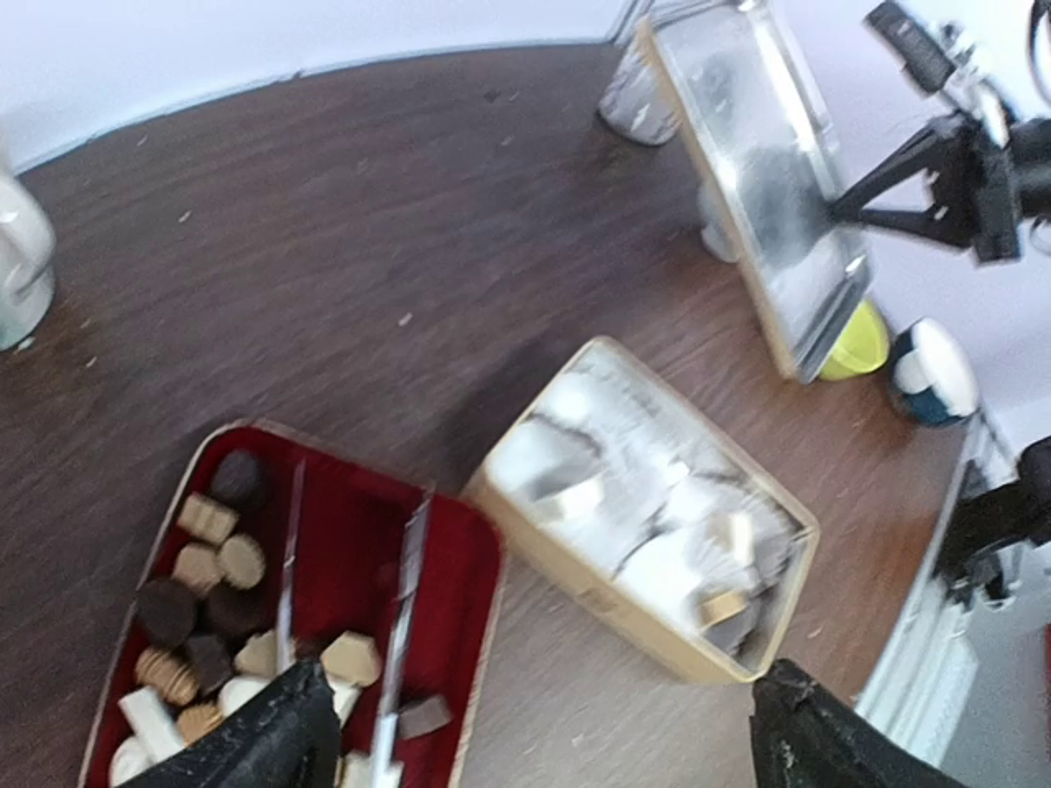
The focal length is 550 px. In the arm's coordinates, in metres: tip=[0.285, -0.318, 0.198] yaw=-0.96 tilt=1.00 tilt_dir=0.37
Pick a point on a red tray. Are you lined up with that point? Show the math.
Red tray: pixel (358, 508)
Where the gripper would land if it went straight down: (417, 696)
Error right in the image ~ -0.036 m
Error up in the image ~ 0.093 m
Image right, in the arm's axes = (cos(yaw), sin(yaw)) = (cos(-0.96), sin(-0.96)) = (0.574, -0.819)
Image up, in the arm's axes = (-sin(yaw), cos(yaw)) = (0.819, 0.574)
Move = error right * image right + error up * image up = -0.036 * (0.574, -0.819) + 0.093 * (0.819, 0.574) = (0.056, 0.083) m
New position = tip + move = (0.285, -0.318) + (0.056, 0.083) = (0.341, -0.235) m
Distance to move = sqrt(0.056**2 + 0.083**2) = 0.100 m
Lined up (within 0.02 m)? 0.100 >= 0.02, so no
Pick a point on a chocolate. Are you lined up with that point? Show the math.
Chocolate: pixel (166, 606)
Where the gripper would land if it went straight down: (417, 696)
Error right in the image ~ -0.119 m
Error up in the image ~ 0.022 m
Image right, in the arm's axes = (cos(yaw), sin(yaw)) = (cos(-0.96), sin(-0.96)) = (0.574, -0.819)
Image up, in the arm's axes = (-sin(yaw), cos(yaw)) = (0.819, 0.574)
Move = error right * image right + error up * image up = -0.119 * (0.574, -0.819) + 0.022 * (0.819, 0.574) = (-0.050, 0.110) m
New position = tip + move = (0.285, -0.318) + (-0.050, 0.110) = (0.235, -0.208) m
Distance to move = sqrt((-0.050)**2 + 0.110**2) = 0.121 m
Lined up (within 0.02 m)? 0.121 >= 0.02, so no
